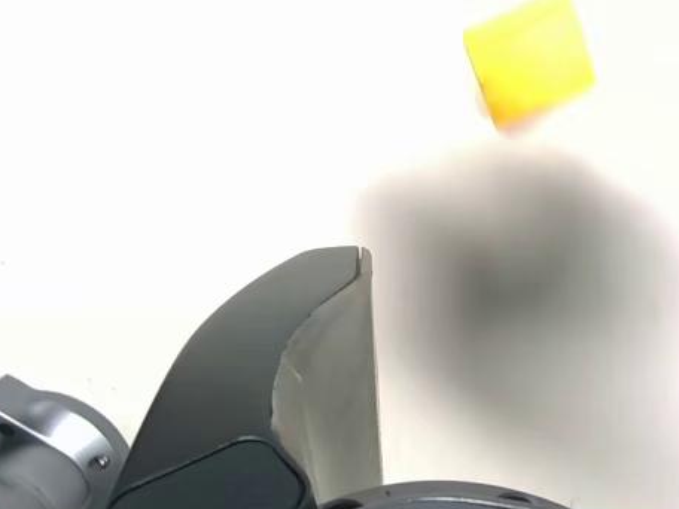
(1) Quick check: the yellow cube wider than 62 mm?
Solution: No
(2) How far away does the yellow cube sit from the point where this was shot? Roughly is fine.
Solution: 235 mm
